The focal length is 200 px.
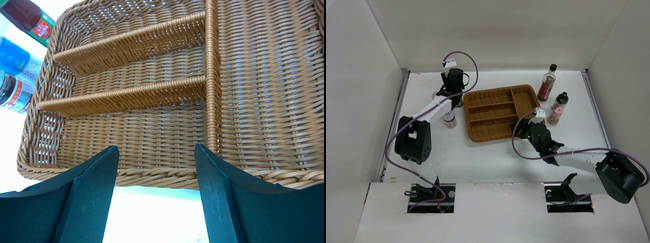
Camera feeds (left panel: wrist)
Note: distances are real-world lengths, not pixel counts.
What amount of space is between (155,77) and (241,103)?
4.87 inches

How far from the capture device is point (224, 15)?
0.268 metres

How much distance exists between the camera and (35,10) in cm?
32.9

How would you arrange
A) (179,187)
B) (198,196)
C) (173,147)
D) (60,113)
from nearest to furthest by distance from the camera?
(179,187)
(198,196)
(173,147)
(60,113)

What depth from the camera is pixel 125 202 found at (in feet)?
0.832

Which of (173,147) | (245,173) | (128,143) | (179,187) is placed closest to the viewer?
(245,173)

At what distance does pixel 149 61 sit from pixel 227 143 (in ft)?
0.553

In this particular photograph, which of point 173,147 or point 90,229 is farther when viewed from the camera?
point 173,147

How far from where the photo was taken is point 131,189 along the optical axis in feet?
0.840

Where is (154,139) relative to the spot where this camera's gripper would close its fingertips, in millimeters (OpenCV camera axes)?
(-5, 2, 107)

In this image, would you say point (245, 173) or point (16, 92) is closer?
point (245, 173)

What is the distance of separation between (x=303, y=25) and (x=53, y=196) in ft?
0.930

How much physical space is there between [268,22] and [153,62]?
0.513 feet

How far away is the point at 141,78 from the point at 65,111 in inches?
5.02

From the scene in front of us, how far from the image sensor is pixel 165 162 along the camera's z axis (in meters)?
0.241

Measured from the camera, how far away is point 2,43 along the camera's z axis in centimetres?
36.4

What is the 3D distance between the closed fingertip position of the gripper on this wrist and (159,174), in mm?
45

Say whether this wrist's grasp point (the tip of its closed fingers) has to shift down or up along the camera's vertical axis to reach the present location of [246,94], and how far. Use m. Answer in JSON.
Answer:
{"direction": "up", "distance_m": 0.052}

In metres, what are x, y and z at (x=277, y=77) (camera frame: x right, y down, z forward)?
(0.126, -0.050, 0.217)

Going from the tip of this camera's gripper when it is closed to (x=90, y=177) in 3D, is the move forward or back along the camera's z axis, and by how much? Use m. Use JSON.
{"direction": "back", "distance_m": 0.055}

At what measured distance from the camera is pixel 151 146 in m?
0.255

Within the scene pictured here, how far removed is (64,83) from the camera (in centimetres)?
34.0

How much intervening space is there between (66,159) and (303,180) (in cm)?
30.1

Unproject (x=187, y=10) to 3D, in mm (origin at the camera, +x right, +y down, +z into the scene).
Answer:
(38, -170, 298)

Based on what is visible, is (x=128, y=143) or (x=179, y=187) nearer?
(x=179, y=187)

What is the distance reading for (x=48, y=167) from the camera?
0.292 meters

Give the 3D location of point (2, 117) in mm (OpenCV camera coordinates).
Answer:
(-359, -14, 439)
